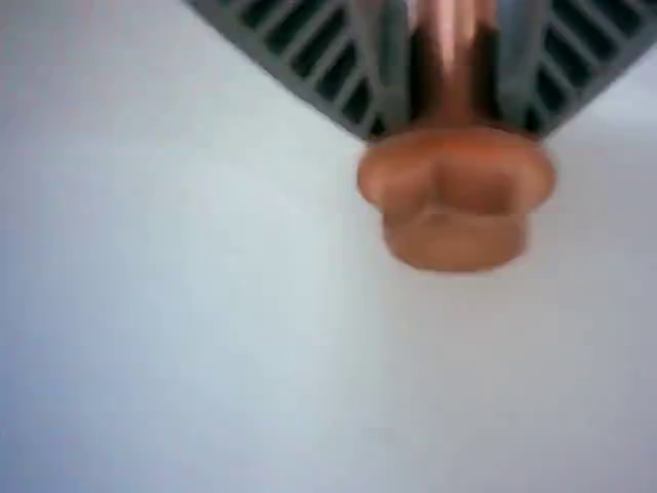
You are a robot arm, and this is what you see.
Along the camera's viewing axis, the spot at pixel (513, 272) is 6 in out.
